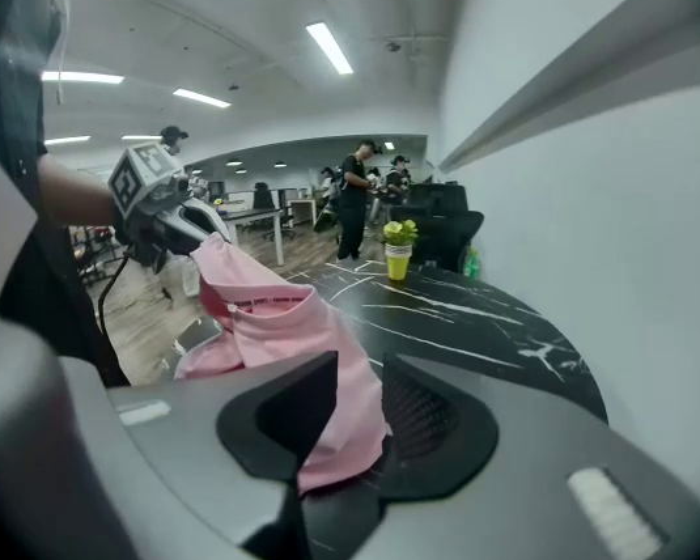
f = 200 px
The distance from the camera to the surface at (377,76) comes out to 2.5m.
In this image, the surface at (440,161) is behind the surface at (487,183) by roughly 1.4m.
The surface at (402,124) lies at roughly 3.0m from the camera.
